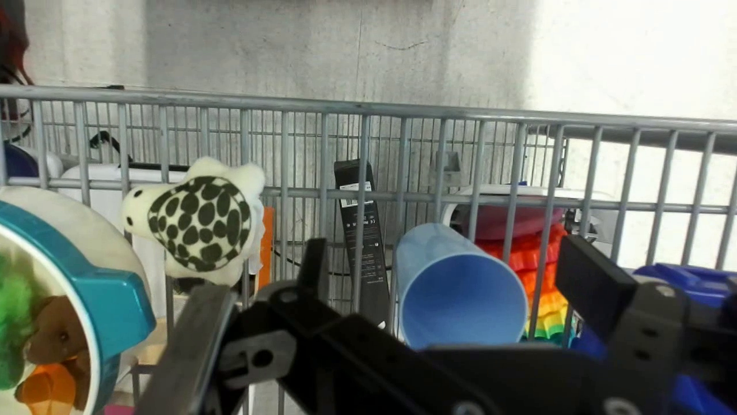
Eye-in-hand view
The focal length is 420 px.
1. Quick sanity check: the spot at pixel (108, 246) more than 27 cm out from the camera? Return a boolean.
False
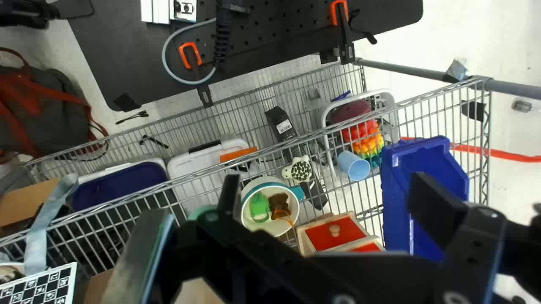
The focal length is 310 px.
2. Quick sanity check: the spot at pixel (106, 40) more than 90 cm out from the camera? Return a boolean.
False
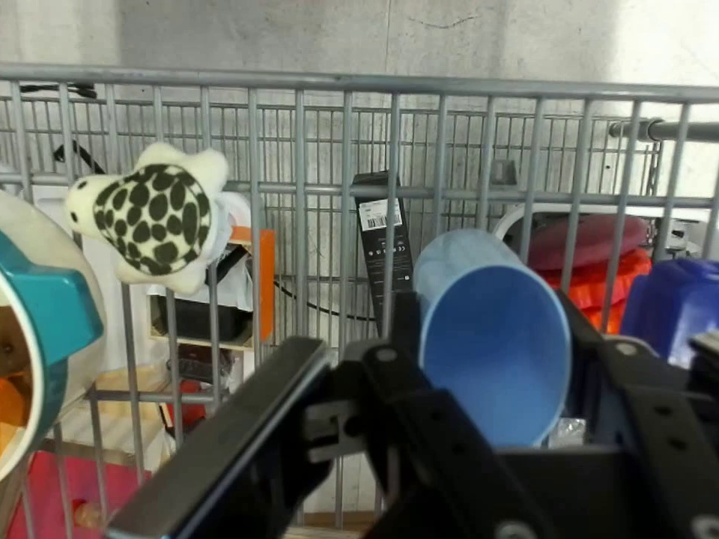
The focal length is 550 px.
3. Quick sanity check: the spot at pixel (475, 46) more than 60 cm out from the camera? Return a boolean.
True
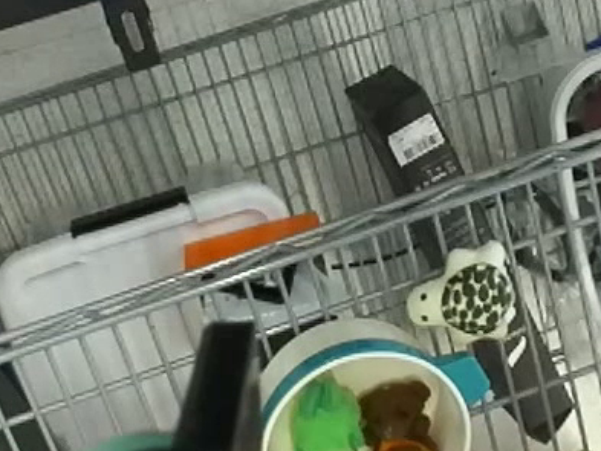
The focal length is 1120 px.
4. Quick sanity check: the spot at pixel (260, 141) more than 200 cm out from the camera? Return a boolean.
False
